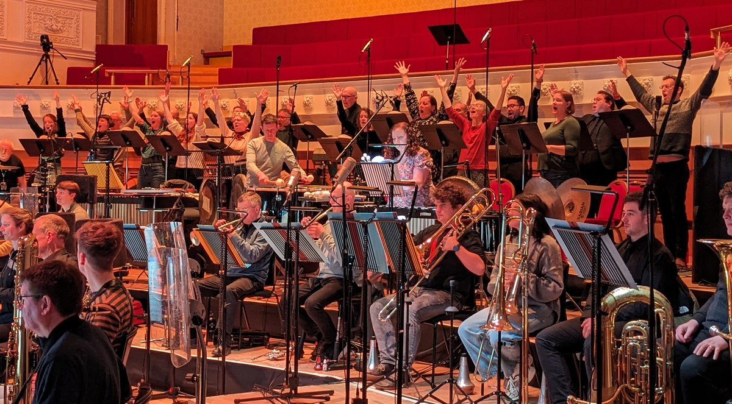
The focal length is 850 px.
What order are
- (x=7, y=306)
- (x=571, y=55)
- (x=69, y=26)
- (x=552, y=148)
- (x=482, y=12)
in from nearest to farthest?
1. (x=7, y=306)
2. (x=552, y=148)
3. (x=571, y=55)
4. (x=482, y=12)
5. (x=69, y=26)

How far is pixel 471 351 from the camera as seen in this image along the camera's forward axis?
187 inches

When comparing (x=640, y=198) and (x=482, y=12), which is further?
(x=482, y=12)

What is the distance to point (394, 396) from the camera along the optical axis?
495 centimetres

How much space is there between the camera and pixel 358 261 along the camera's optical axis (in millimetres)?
5094

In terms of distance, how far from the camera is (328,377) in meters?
5.51

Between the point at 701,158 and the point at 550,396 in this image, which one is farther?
the point at 701,158

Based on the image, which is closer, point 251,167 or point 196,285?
point 196,285

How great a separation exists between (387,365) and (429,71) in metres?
5.19

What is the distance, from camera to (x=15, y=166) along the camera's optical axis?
10008mm

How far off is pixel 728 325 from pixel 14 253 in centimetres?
402

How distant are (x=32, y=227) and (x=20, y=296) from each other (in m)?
2.75

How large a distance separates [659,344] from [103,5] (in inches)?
525

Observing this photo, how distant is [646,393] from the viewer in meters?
3.80

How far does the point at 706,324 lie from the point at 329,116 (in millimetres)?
7549

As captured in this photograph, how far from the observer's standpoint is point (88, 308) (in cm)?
347

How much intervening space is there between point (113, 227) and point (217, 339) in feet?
8.68

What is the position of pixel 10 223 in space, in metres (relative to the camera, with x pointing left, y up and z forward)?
(2.22, -0.13, 5.34)

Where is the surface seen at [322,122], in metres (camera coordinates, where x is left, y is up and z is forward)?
(0.56, 1.02, 11.04)

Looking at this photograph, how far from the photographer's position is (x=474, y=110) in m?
7.60

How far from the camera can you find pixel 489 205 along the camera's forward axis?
4.65 m

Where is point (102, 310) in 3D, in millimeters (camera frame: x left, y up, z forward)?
(1068, -440, 3461)

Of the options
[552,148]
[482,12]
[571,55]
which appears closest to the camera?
[552,148]
